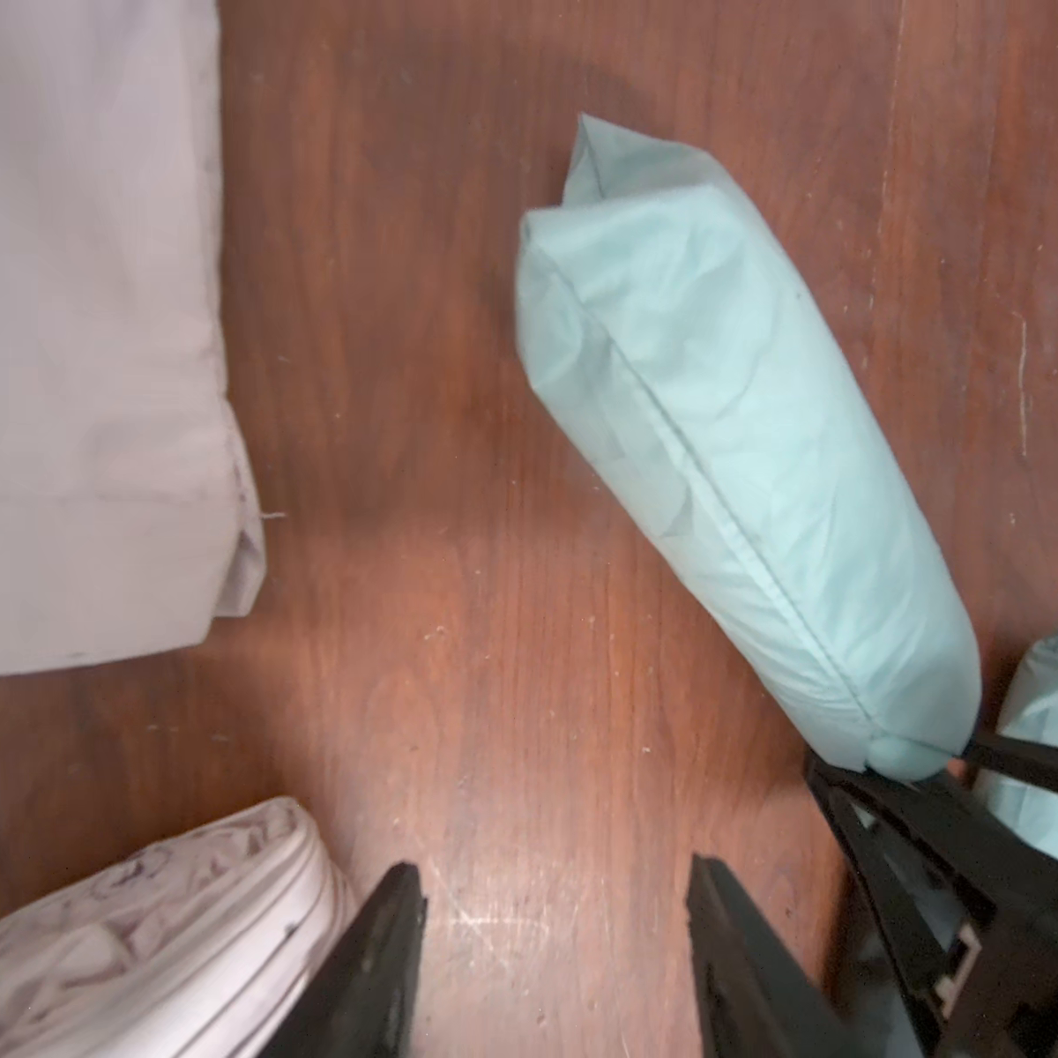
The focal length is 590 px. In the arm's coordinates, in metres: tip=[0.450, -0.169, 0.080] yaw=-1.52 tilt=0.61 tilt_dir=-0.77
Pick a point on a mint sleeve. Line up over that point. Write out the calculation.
Mint sleeve: at (735, 458)
Going straight down, the gripper lands at: (451, 745)
Offset right in the image ≈ 0.049 m
Offset up in the image ≈ 0.066 m
Image right, in the arm's axes = (cos(yaw), sin(yaw)) = (cos(-1.52), sin(-1.52)) = (0.051, -0.999)
Image up, in the arm's axes = (-sin(yaw), cos(yaw)) = (0.999, 0.051)
Move = offset right · image right + offset up · image up = 0.049 · (0.051, -0.999) + 0.066 · (0.999, 0.051) = (0.068, -0.046) m
Goal = tip + move = (0.450, -0.169) + (0.068, -0.046) = (0.518, -0.215) m
Length of the move = √(0.068² + (-0.046)²) = 0.082 m
Lined up already (within 0.02 m)? 0.082 ≥ 0.02, so no
